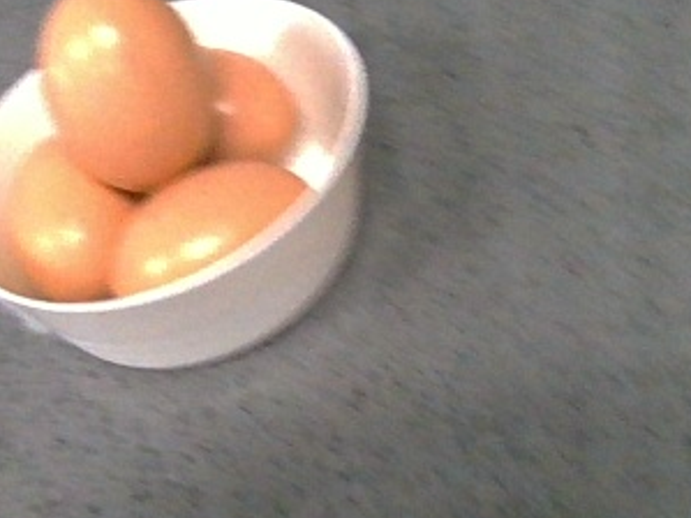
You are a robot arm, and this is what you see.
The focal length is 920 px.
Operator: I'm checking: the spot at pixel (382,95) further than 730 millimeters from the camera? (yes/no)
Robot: no
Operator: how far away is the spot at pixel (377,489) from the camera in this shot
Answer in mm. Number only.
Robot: 216
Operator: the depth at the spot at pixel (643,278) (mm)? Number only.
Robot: 238
